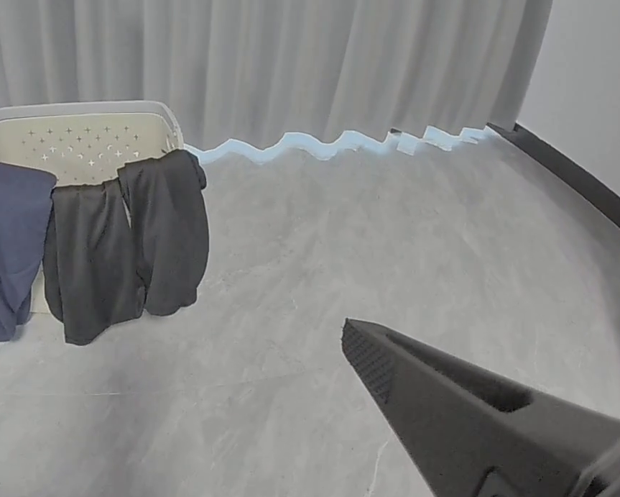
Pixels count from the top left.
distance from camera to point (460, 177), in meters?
1.421
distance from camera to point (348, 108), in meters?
1.308
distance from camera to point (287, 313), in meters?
0.820
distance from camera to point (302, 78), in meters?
1.152
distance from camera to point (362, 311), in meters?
0.875
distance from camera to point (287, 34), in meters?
0.996
